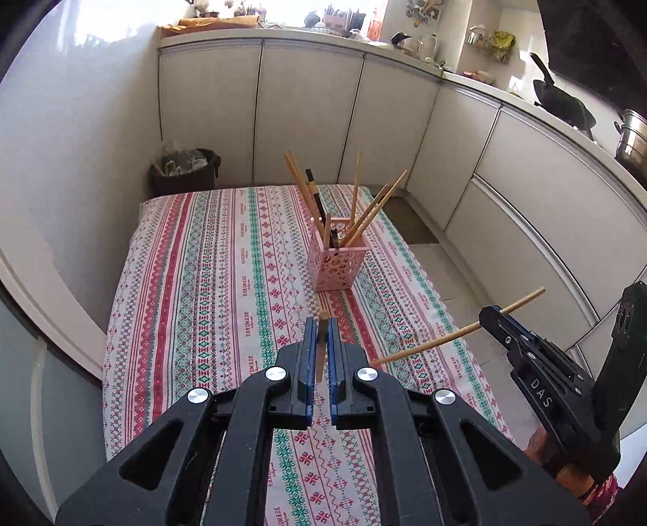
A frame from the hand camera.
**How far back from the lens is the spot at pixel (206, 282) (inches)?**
15.2 in

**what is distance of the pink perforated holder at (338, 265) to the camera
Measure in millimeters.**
378 mm

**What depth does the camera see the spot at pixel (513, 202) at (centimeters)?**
65.8 cm

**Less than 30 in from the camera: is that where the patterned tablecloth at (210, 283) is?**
yes

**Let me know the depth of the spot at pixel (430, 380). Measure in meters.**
0.325 m

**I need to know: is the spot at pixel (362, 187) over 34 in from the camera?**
no

